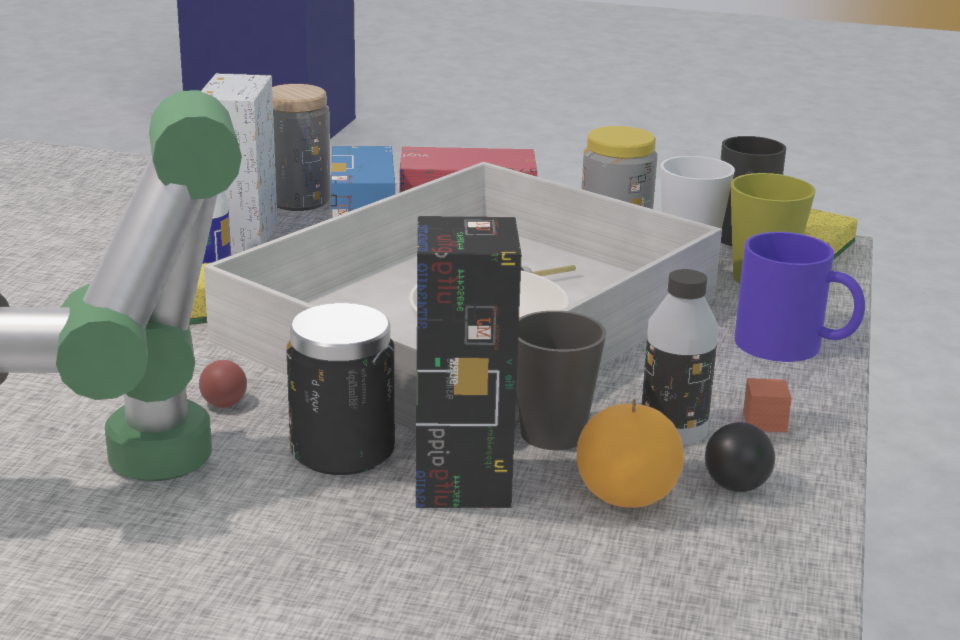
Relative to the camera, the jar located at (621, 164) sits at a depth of 149.6 centimeters.
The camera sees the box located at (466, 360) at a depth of 98.1 centimeters.
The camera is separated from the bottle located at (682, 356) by 109.3 centimeters.
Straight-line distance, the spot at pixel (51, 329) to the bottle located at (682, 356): 47.4 centimeters.
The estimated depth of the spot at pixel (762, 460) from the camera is 103.6 centimeters.
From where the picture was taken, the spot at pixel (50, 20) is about 531.2 centimeters away.
